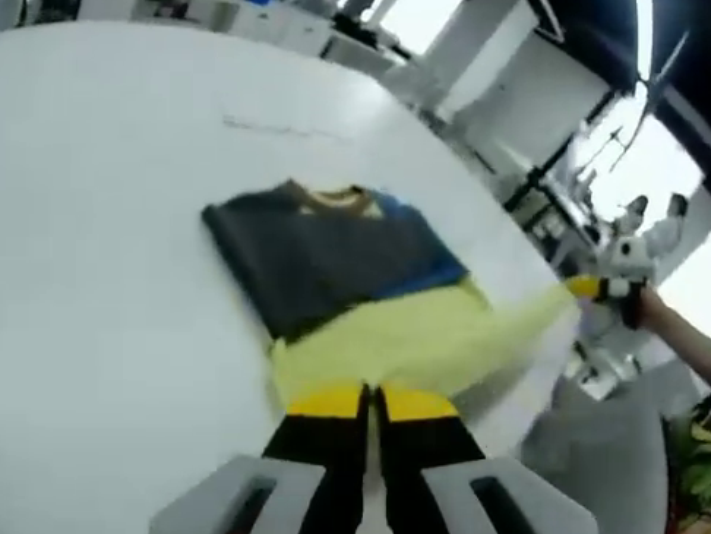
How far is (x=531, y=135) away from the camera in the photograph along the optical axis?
3.758 meters

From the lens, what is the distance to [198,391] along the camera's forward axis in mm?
188

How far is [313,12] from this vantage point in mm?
3090

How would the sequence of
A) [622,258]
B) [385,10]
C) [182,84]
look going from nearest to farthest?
[622,258] → [182,84] → [385,10]

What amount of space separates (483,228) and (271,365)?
0.556 m

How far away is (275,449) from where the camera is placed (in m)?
0.071

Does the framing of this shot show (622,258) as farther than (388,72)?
No

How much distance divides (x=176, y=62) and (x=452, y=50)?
4.236 m

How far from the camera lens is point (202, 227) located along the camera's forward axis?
10.91 inches

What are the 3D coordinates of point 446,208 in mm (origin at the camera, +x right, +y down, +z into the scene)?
(184, -118, 601)

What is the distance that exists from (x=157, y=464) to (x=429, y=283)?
14.00 inches

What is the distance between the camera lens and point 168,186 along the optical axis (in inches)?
11.09

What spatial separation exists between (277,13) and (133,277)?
2.304 meters

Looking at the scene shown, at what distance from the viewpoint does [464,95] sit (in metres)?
3.686

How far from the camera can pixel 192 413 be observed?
17.5cm

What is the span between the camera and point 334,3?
10.359 ft

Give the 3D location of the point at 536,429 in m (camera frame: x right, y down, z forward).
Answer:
(0.241, 0.225, 0.327)

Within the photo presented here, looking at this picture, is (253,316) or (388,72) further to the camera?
(388,72)

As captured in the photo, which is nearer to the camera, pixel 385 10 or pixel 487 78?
pixel 487 78

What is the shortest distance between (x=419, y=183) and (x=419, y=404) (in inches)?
22.31

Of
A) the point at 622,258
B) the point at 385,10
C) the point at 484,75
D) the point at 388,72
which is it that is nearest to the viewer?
the point at 622,258

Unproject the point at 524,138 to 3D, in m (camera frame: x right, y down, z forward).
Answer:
(2.505, -1.899, 3.844)

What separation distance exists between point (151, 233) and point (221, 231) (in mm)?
70
